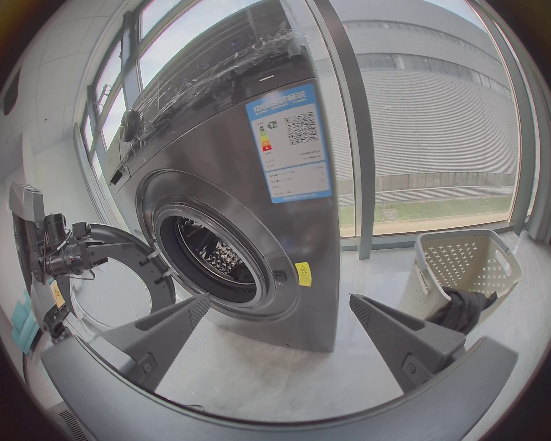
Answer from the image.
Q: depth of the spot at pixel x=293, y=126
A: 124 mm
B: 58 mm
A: A
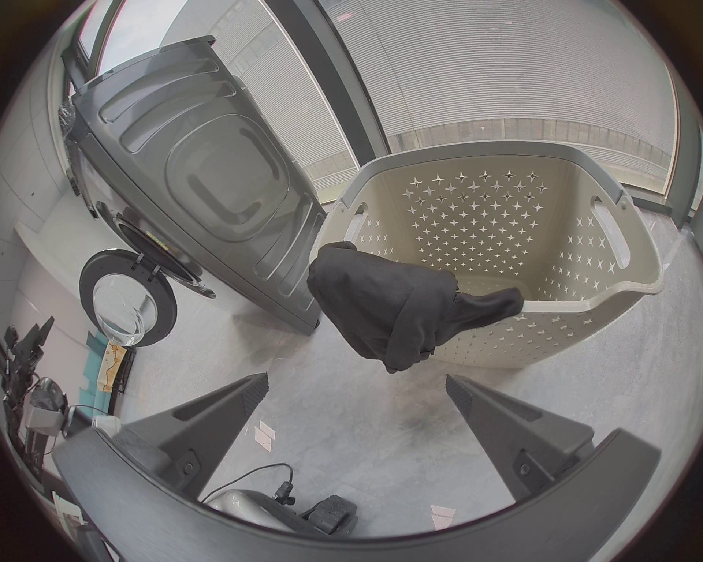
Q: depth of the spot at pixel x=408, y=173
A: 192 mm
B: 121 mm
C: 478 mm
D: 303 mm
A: D
